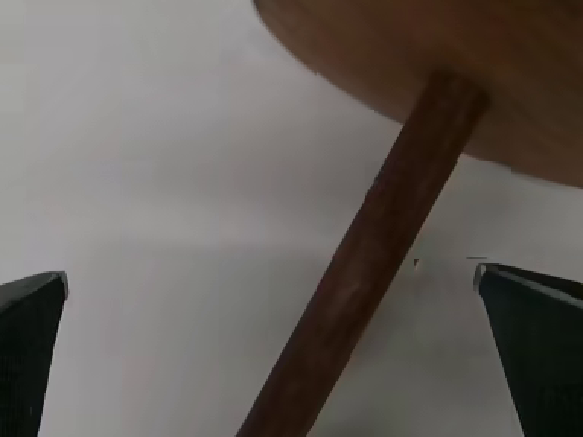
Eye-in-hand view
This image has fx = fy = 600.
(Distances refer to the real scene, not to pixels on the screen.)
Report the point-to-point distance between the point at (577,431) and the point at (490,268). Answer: 3.3 centimeters
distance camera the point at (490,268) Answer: 10.7 centimeters
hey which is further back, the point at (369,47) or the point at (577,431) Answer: the point at (369,47)
